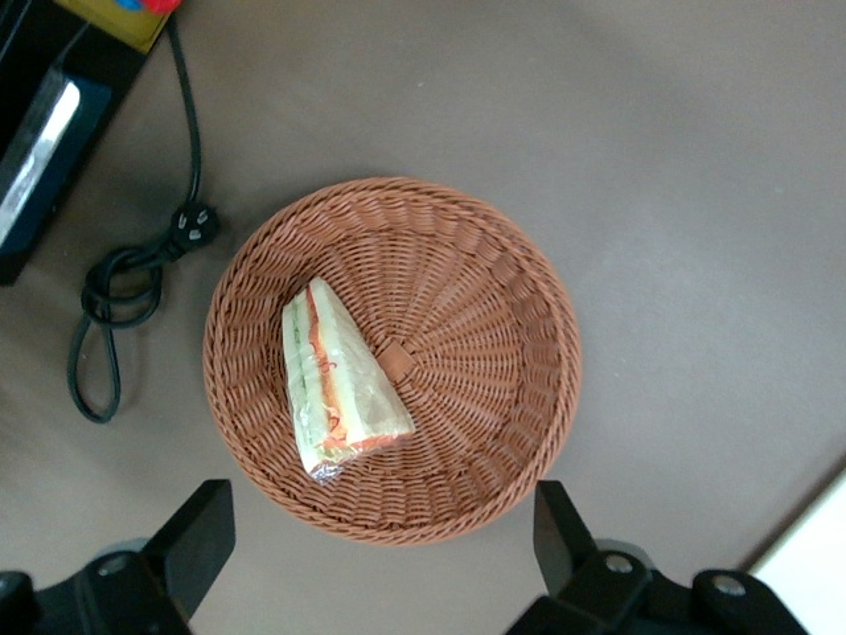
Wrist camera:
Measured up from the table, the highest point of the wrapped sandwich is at 12.8 cm.
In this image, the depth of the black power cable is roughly 40.9 cm.
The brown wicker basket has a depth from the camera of 42.3 cm.
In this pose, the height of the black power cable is 3.0 cm.
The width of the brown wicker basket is 28.9 cm.
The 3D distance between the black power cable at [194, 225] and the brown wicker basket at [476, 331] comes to 24.2 cm.
